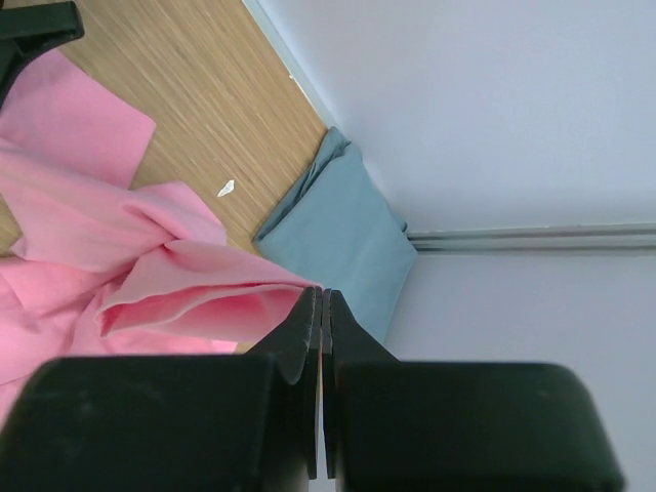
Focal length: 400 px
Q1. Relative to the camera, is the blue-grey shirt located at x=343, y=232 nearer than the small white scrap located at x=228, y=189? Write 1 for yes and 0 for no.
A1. 0

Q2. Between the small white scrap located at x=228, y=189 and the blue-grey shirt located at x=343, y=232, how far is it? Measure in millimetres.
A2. ~173 millimetres

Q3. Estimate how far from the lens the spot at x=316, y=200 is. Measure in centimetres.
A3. I'd estimate 52.5 centimetres.

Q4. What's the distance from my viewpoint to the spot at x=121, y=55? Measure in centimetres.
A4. About 39.0 centimetres.

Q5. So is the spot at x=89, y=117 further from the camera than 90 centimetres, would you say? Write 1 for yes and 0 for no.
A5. 0

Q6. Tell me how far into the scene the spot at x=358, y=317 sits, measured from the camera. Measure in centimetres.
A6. About 58.0 centimetres.

